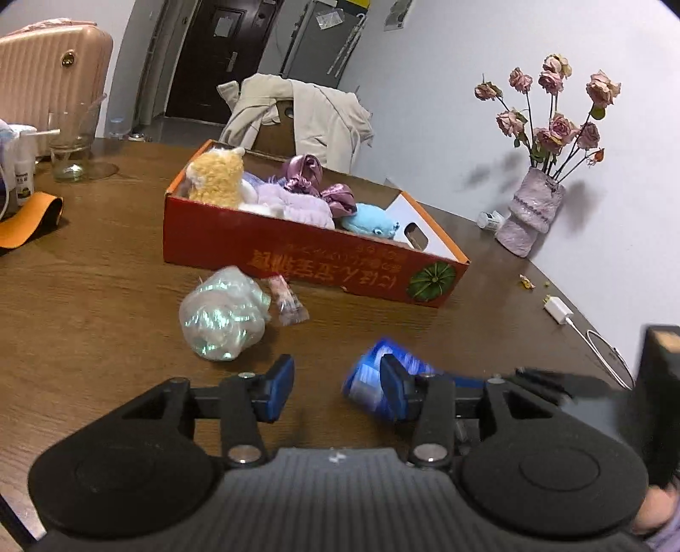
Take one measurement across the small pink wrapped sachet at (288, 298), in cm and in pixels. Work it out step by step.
Real size ~ 4.7 cm
Endpoints: (281, 275), (296, 324)
Apparent size = sqrt((296 - 281)**2 + (324 - 275)**2) = 51 px
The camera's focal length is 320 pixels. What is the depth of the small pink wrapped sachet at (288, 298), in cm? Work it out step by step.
Depth = focal length * real size / apparent size = 320 * 4.7 / 51 = 29.5 cm
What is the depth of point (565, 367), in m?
0.383
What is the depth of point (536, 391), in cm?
18.4
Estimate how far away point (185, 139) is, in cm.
294.5
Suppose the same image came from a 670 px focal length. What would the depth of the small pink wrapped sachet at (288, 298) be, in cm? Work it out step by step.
Depth = focal length * real size / apparent size = 670 * 4.7 / 51 = 61.7 cm
